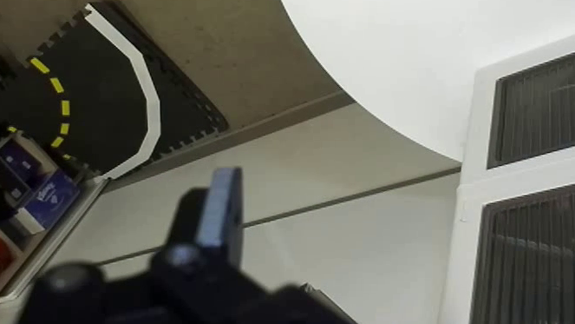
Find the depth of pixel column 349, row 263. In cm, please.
123.8 cm
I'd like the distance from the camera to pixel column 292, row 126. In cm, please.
186.0 cm
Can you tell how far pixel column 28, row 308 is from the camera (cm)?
10.1 cm
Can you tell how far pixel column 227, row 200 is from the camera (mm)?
139 mm
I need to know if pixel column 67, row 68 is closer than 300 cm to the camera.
Yep
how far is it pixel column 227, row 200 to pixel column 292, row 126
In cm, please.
172.5 cm
